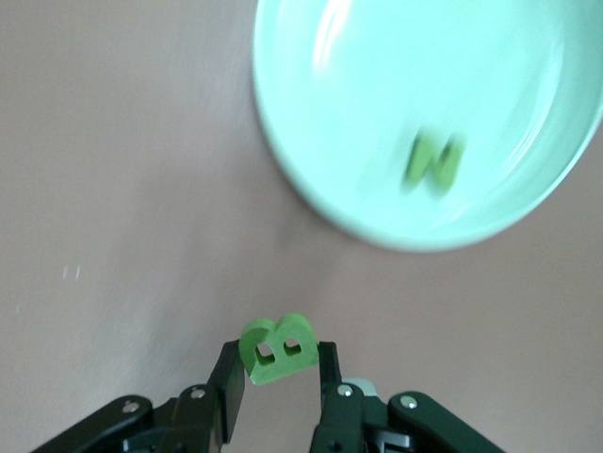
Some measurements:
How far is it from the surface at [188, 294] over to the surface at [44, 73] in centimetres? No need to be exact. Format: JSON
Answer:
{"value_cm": 14}
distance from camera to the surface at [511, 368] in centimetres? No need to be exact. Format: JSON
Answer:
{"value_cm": 26}
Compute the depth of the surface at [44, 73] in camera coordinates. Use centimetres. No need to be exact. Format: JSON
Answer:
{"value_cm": 19}
